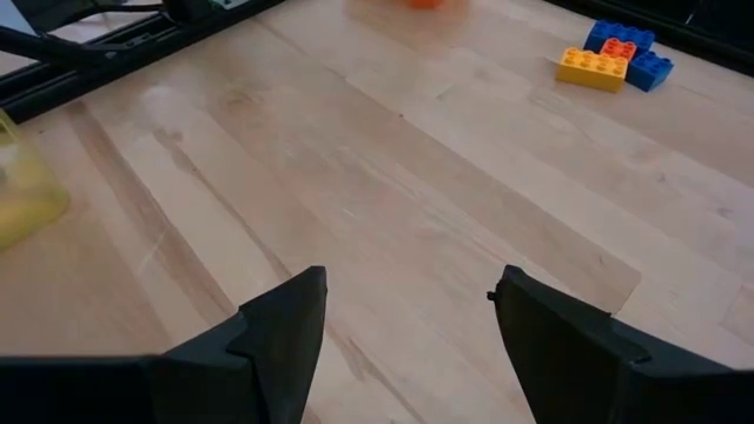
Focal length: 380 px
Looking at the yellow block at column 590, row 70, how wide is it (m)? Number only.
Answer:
0.035
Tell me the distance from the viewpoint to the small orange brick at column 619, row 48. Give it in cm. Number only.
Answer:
40.9
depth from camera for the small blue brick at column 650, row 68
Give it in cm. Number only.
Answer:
38.6
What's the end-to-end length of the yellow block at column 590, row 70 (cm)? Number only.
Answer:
6.4
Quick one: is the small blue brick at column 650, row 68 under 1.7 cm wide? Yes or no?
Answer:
No.
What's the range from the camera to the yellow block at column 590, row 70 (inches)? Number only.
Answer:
15.5
